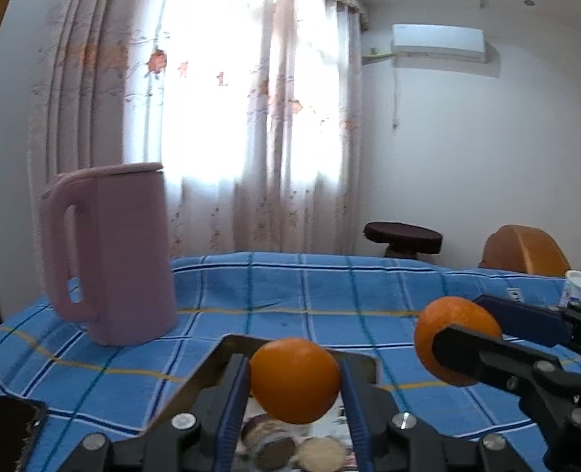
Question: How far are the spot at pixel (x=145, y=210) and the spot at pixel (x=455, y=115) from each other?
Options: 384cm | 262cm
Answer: 262cm

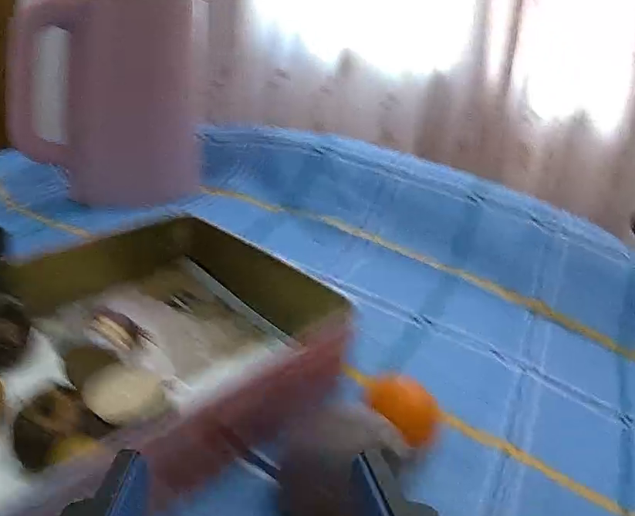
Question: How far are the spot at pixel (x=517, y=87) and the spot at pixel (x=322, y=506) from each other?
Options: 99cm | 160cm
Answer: 160cm

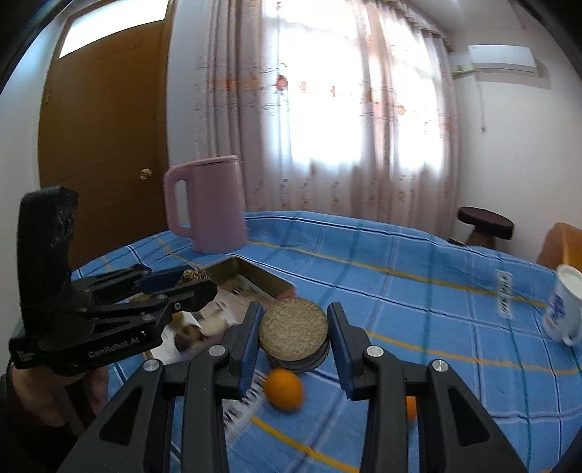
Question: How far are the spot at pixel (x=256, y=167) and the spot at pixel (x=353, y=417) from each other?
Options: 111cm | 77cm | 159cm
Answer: 111cm

